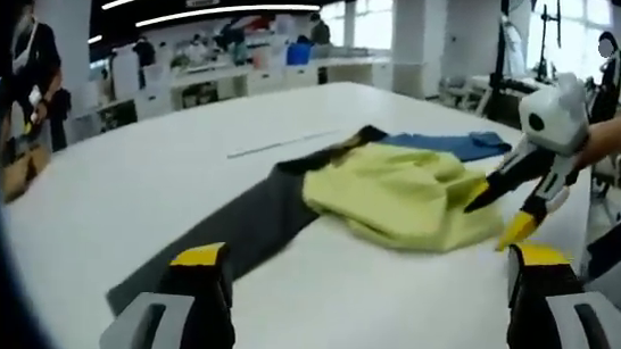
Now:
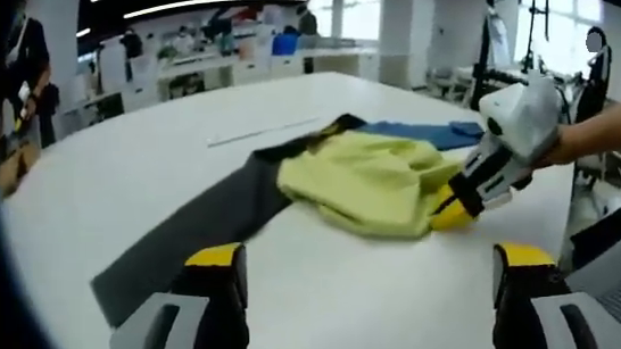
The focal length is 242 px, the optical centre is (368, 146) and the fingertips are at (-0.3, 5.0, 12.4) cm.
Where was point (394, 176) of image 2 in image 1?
[421, 189]
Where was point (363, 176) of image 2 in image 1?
[389, 189]
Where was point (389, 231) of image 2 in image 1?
[418, 244]
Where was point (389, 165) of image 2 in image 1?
[415, 177]
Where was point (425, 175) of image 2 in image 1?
[451, 187]
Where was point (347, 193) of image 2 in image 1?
[374, 207]
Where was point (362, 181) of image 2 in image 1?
[388, 194]
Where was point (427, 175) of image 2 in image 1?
[452, 187]
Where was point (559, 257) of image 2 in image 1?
[578, 266]
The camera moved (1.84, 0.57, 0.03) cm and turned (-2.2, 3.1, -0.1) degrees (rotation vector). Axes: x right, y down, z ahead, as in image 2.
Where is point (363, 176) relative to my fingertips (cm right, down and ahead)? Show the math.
In image 1: (389, 189)
Lens distortion: small
Corrected for the turn = (389, 189) rotated by (2.2, -3.1, 0.1) degrees = (376, 179)
Shift in x = 376 - 363 = 13 px
Pixels from centre = 376 - 368 = 8 px
Depth = (focal length * move right - pixels from centre * move ahead) / shift = (242 * 1.84 - 8 * 0.03) / 13 = (445.28 - 0.24) / 13 = 445.04 / 13 = 34.2 cm
Right of the camera = (x - centre x) * depth / focal length = (363 - 368) * 34.2 / 242 = -0.7 cm
Down from the camera = (y - centre y) * depth / focal length = (176 - 146) * 34.2 / 242 = 4.2 cm
Offset = (right, down, depth) - fingertips = (-0.7, 4.2, 34.2) - (-0.3, 5.0, 12.4) = (-0.4, -0.8, 21.8) cm
Between the fingers? no
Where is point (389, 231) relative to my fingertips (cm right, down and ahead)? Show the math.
In image 1: (418, 244)
Lens distortion: too large to triangulate
Depth: about 25.4 cm
Right of the camera: about 2.3 cm
Down from the camera: about 9.3 cm
Offset = (right, down, depth) - fingertips = (2.3, 9.3, 25.4) - (-0.3, 5.0, 12.4) = (2.6, 4.3, 13.0) cm
Between the fingers? no
